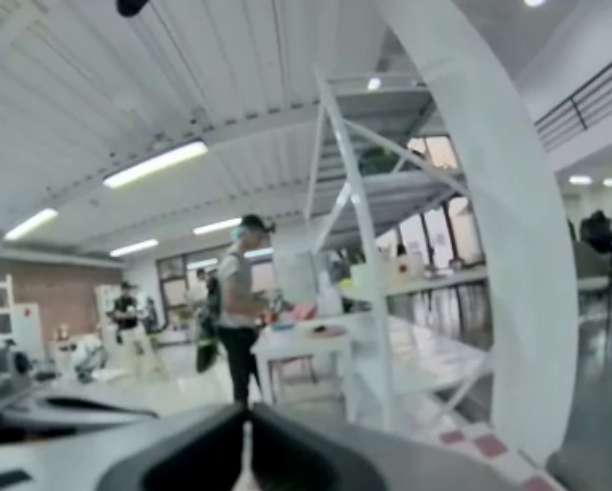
Input: In this picture, how far from the camera is the point at (260,116)? [feet] Digits only.
Output: 8.1
Input: In this picture, how far from the camera is the point at (212,393)? [feet] Digits only.
Output: 7.3
Input: In this picture, how far from the camera is the point at (247,174)? [feet] Digits only.
Output: 12.2
Input: In this picture, how far from the camera is the point at (404,170)? [feet] Digits only.
Output: 3.3
